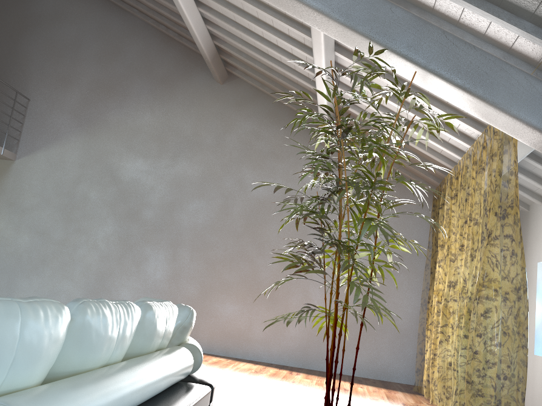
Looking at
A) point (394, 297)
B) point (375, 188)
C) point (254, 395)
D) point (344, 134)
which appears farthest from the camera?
point (394, 297)

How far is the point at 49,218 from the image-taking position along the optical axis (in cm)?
840

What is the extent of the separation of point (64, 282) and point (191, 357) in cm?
678

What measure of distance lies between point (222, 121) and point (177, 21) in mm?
1624

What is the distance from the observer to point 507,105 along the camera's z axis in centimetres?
335

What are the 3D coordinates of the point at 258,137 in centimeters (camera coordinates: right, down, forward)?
(-19, -101, 826)

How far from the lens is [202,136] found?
329 inches

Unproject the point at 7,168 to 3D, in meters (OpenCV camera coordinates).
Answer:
(-4.24, -0.56, 8.66)

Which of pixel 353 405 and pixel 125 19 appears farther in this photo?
pixel 125 19

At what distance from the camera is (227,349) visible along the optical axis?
303 inches

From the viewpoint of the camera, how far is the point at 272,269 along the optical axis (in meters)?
7.84

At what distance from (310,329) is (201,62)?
4.50m

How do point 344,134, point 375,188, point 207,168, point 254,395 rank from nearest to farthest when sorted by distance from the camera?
point 344,134
point 375,188
point 254,395
point 207,168

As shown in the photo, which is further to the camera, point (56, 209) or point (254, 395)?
point (56, 209)

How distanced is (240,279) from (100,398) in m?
6.75

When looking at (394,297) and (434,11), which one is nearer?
(434,11)

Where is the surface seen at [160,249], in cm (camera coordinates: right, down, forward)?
(-166, 70, 809)

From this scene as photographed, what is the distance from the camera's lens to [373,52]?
3689mm

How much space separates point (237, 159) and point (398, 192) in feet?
8.05

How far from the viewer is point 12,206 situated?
335 inches

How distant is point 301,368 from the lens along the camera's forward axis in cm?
745

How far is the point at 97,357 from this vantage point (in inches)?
52.2

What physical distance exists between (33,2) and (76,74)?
5.41 ft
